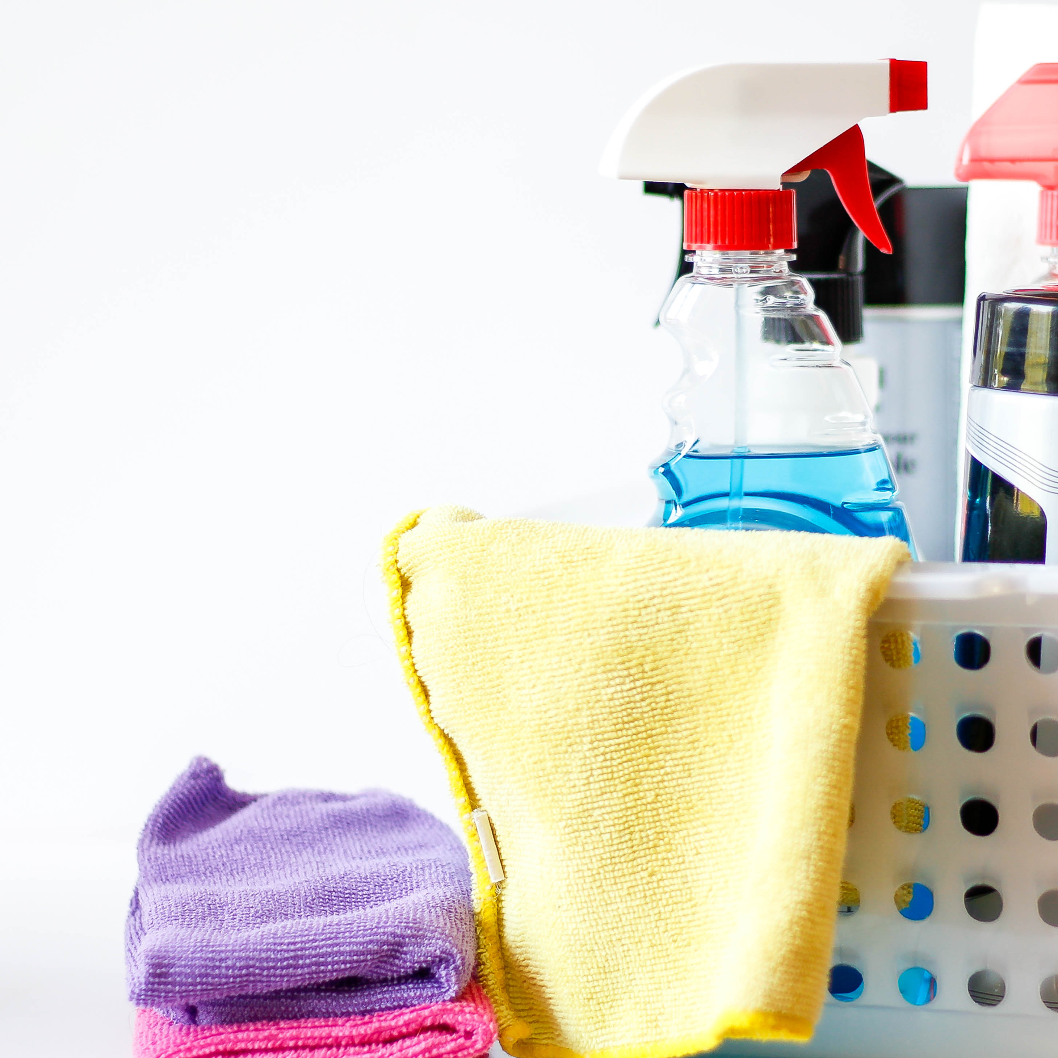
Q1. Measure the spray bottle nozzle at <760, 143> for me, longest side.
Options: 180 millimeters | 27 millimeters | 95 millimeters | 50 millimeters
A1. 95 millimeters

Q2. Need the red bottle cap at <738, 219>'s length.
Options: 238 millimeters | 64 millimeters | 33 millimeters | 123 millimeters
A2. 33 millimeters

Q3. At what distance from the camera does the red bottle cap at <738, 219> appear?
Options: 1314 millimeters | 655 millimeters
A3. 655 millimeters

